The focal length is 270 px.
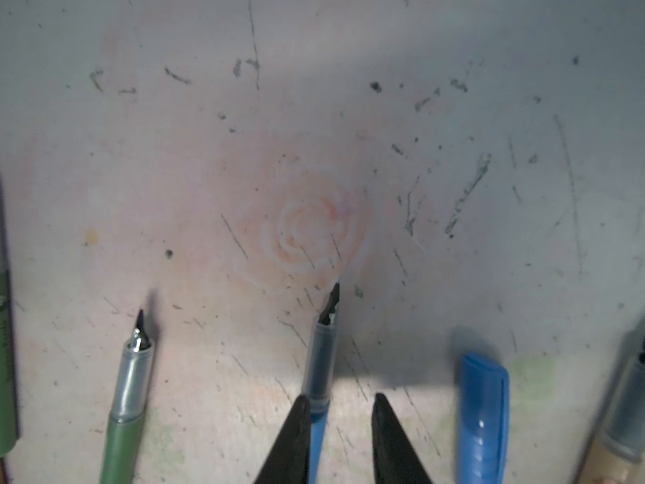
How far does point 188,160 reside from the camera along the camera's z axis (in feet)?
0.342

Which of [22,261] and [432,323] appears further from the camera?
[22,261]

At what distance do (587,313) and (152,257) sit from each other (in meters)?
0.162

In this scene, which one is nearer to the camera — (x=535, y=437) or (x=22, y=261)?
(x=535, y=437)

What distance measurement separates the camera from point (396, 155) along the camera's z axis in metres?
0.093

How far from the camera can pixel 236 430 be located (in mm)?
114

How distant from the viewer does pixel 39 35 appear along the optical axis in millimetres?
107

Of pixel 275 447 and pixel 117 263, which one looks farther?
pixel 117 263

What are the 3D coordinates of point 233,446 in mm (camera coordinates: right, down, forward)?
(-38, 81, 116)

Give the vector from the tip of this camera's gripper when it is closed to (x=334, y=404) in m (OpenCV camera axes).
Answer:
(0.000, 0.007, 0.014)

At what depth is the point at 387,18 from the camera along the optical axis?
89 mm

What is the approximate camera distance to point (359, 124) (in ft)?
0.309

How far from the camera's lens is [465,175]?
9.1 centimetres

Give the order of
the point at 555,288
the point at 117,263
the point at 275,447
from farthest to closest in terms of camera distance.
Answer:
the point at 117,263 → the point at 555,288 → the point at 275,447

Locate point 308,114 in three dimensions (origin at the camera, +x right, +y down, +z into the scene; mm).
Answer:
(-5, -41, 96)

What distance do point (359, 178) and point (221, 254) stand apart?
0.058 meters

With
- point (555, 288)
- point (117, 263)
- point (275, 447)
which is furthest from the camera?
point (117, 263)

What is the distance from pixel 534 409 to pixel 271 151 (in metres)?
0.132

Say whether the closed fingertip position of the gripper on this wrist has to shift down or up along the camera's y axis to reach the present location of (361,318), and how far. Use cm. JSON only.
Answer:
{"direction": "up", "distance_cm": 2.6}

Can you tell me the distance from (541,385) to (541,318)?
0.95 inches

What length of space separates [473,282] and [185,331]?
11.3 cm

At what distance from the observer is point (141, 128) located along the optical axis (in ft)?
0.345

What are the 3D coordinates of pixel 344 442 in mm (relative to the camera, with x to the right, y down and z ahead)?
(9, 76, 108)

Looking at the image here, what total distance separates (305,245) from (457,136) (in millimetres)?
63

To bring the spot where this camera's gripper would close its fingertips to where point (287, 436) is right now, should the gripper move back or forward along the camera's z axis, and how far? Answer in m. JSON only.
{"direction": "back", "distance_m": 0.020}

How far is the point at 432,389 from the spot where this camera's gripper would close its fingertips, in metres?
0.038

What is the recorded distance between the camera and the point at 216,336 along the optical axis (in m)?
0.111
